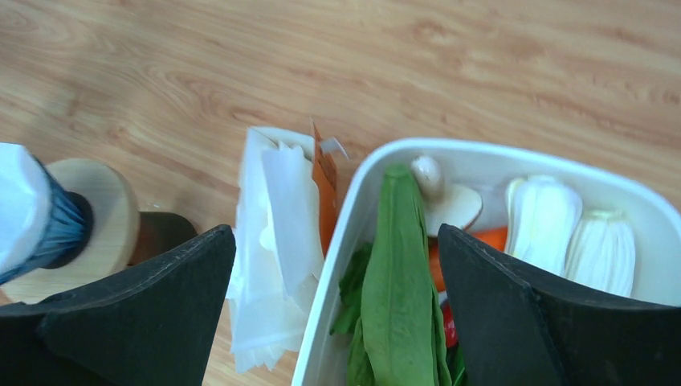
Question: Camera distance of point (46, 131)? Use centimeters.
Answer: About 48 cm

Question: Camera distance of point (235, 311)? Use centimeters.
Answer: About 28 cm

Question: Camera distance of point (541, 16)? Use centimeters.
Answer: About 42 cm

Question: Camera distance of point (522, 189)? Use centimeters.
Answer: About 30 cm

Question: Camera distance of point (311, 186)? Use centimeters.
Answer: About 29 cm

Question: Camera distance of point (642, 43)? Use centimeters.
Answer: About 39 cm

